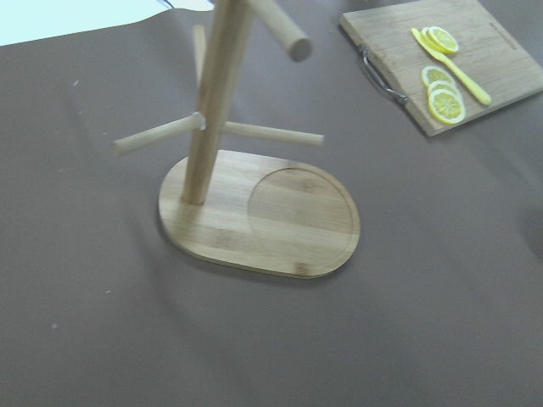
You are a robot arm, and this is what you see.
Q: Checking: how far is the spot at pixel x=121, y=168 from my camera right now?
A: around 41.0 cm
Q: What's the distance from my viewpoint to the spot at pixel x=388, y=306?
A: around 41.4 cm
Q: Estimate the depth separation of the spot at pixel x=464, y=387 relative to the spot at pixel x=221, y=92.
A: around 12.6 cm
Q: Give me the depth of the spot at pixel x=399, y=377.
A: around 38.1 cm
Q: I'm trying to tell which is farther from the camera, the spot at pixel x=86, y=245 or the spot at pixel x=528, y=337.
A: the spot at pixel x=528, y=337
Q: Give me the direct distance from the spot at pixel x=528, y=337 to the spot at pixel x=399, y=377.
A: around 17.6 cm
